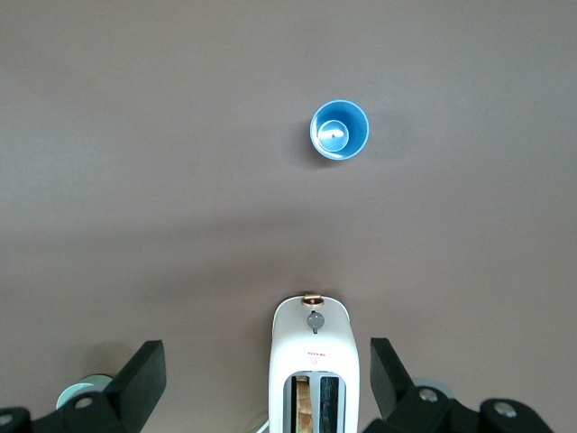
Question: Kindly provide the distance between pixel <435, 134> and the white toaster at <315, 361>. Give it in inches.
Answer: Around 16.2 in, point to point.

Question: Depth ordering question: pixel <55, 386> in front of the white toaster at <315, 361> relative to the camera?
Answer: No

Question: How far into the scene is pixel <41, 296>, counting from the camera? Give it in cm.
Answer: The camera is 66.1 cm from pixel <41, 296>.

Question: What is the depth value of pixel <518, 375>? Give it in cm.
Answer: 64.7 cm, roughly.

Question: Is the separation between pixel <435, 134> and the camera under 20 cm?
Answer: No

